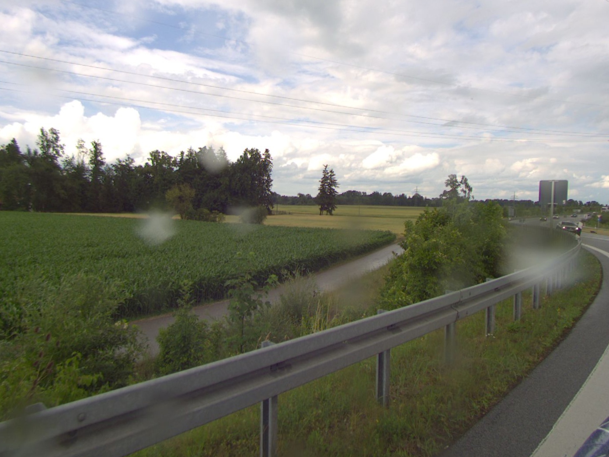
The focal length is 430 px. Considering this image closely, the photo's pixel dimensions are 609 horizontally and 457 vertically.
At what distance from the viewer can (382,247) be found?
56.5m

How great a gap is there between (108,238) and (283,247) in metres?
21.0

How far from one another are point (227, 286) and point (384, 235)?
41.0 m

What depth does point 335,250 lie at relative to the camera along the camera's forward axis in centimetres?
4097

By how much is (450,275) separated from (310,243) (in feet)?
112

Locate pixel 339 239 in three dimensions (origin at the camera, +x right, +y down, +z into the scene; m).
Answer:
(3.76, 1.19, 47.95)

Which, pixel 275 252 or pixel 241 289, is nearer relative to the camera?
pixel 241 289

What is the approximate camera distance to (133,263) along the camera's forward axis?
90.1 ft

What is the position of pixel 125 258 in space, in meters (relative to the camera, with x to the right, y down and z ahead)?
(-13.06, 2.13, 30.68)

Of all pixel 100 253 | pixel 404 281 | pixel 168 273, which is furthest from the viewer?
pixel 100 253

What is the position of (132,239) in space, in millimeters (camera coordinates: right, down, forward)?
(-18447, 1179, 44978)

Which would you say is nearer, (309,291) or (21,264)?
(309,291)

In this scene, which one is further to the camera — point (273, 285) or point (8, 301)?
point (273, 285)

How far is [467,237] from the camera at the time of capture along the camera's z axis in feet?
43.3

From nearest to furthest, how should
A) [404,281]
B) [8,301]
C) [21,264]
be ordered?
[404,281], [8,301], [21,264]

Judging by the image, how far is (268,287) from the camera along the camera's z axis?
28.5m

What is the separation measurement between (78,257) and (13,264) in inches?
175

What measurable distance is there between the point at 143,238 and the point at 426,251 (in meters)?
41.4

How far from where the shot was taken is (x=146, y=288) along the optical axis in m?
22.0

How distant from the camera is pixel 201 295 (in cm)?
2585

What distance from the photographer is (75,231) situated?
5372cm

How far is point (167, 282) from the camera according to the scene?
23.5 meters

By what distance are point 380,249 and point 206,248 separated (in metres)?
23.3
